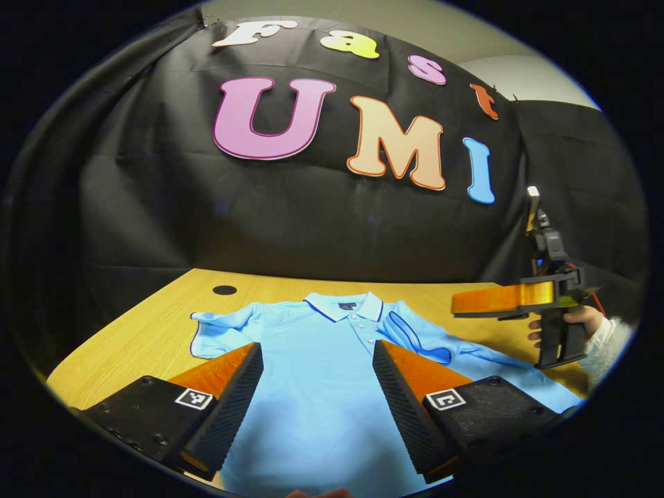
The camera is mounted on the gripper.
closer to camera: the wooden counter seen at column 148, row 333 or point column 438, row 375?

Point column 438, row 375 is closer to the camera.

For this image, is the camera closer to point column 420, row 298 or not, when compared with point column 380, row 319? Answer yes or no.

no

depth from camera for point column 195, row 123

Its depth is about 42.6 centimeters.

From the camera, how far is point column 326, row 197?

Roughly 55.2 centimeters from the viewpoint.

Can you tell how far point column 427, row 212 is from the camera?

About 60.4 centimeters from the camera.

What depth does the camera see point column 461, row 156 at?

I'd estimate 58.7 centimeters.

